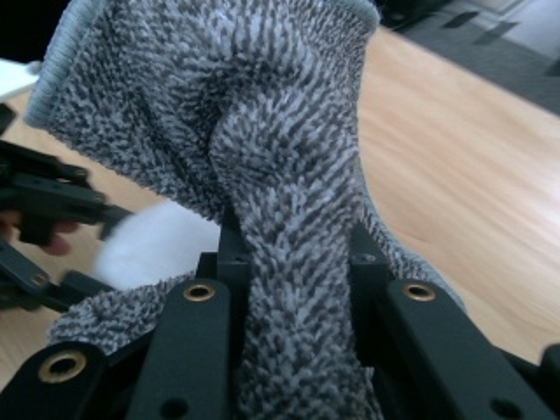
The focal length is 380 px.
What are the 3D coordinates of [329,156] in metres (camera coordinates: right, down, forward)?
(0.010, -0.011, 0.078)

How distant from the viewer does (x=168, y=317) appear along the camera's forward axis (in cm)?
6.3

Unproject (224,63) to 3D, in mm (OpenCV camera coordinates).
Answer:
(-11, -30, 77)

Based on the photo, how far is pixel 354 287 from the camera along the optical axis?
0.077m

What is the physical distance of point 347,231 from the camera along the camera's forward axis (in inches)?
3.13

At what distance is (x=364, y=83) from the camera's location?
1.264 ft

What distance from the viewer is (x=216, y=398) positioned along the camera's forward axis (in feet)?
0.157

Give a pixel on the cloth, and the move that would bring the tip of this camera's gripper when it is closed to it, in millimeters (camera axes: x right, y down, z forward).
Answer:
(261, 158), offset (-5, -17, -35)

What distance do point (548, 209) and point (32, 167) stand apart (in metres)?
0.359

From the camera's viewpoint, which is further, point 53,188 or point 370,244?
point 53,188

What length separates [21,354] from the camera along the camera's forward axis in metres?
0.249

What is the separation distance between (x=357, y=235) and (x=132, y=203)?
269 mm

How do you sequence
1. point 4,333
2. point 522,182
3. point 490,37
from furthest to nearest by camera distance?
point 490,37 > point 522,182 > point 4,333

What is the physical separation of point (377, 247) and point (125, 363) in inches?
2.13

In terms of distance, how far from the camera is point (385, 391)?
0.227ft

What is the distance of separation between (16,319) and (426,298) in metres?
0.295

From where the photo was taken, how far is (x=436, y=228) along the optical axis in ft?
0.974

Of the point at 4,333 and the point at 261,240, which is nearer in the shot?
the point at 261,240
